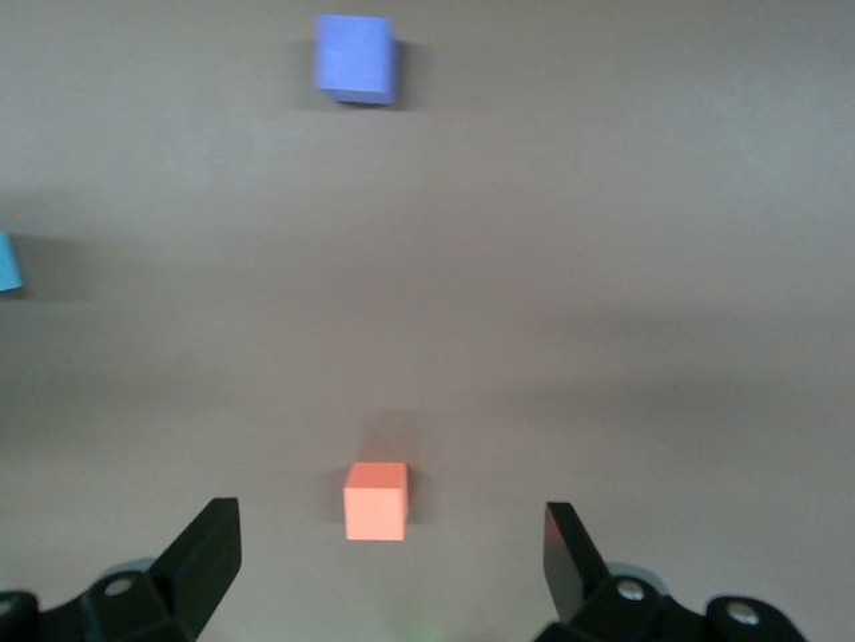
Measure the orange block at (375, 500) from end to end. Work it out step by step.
Actual span ≈ 8.1 cm
Edge pixels: (375, 463), (375, 539)
Apparent span = 539 - 463 = 76 px
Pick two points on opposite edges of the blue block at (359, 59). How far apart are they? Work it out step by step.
Actual span ≈ 6.9 cm
Edge pixels: (317, 58), (394, 60)
Apparent span = sqrt((394 - 317)^2 + (60 - 58)^2) = 77 px
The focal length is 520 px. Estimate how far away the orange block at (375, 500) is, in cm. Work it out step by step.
Distance = focal length * actual span / apparent span = 520 * 8.1 / 76 = 55.4 cm
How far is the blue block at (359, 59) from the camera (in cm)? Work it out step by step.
Distance = focal length * actual span / apparent span = 520 * 6.9 / 77 = 46.6 cm
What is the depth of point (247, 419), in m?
0.595
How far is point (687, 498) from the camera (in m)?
0.599
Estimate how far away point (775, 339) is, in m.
0.553
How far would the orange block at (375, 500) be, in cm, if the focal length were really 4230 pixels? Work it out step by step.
Distance = focal length * actual span / apparent span = 4230 * 8.1 / 76 = 450.8 cm
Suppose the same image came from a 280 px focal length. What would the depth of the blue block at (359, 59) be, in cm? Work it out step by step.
Distance = focal length * actual span / apparent span = 280 * 6.9 / 77 = 25.1 cm
